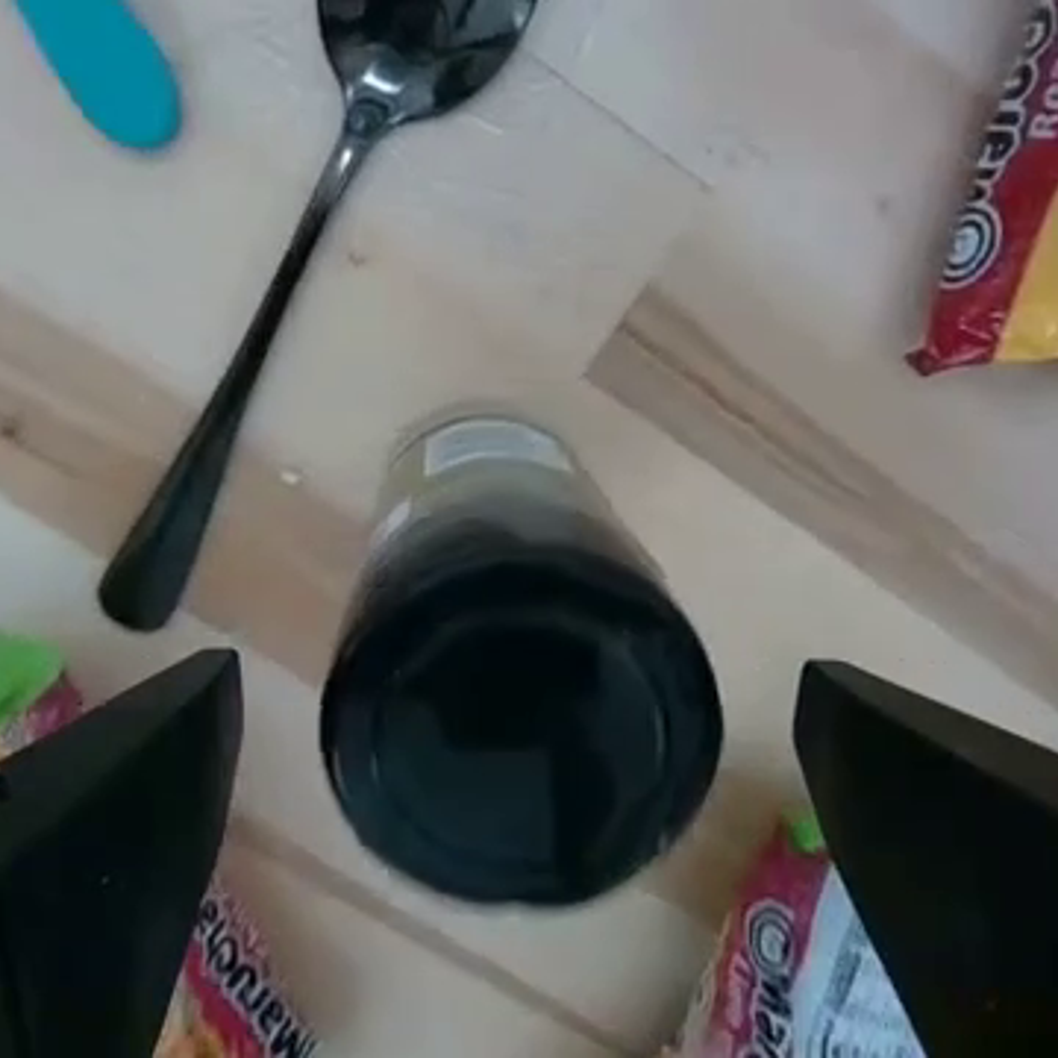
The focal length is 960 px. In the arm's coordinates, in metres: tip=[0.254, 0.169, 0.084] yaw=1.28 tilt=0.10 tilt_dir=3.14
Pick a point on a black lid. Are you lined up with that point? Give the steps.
Black lid: at (518, 700)
Spot straight below the gripper: (528, 697)
Offset right in the image ~ -0.001 m
Offset up in the image ~ 0.004 m
Image right, in the arm's axes = (cos(yaw), sin(yaw)) = (cos(1.28), sin(1.28)) = (0.287, 0.958)
Image up, in the arm's axes = (-sin(yaw), cos(yaw)) = (-0.958, 0.287)
Move = offset right * image right + offset up * image up = -0.001 * (0.287, 0.958) + 0.004 * (-0.958, 0.287) = (-0.004, 0.000) m
New position = tip + move = (0.254, 0.169) + (-0.004, 0.000) = (0.250, 0.169) m
Distance to move = sqrt((-0.004)**2 + 0.000**2) = 0.004 m
Lined up (within 0.02 m)? 0.004 < 0.02, so yes
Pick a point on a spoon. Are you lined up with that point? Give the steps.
Spoon: at (268, 327)
Spot straight below the gripper: (528, 697)
Offset right in the image ~ -0.048 m
Offset up in the image ~ 0.037 m
Image right, in the arm's axes = (cos(yaw), sin(yaw)) = (cos(1.28), sin(1.28)) = (0.287, 0.958)
Image up, in the arm's axes = (-sin(yaw), cos(yaw)) = (-0.958, 0.287)
Move = offset right * image right + offset up * image up = -0.048 * (0.287, 0.958) + 0.037 * (-0.958, 0.287) = (-0.049, -0.035) m
New position = tip + move = (0.254, 0.169) + (-0.049, -0.035) = (0.205, 0.134) m
Distance to move = sqrt((-0.049)**2 + (-0.035)**2) = 0.060 m
Lined up (within 0.02 m)? 0.060 >= 0.02, so no
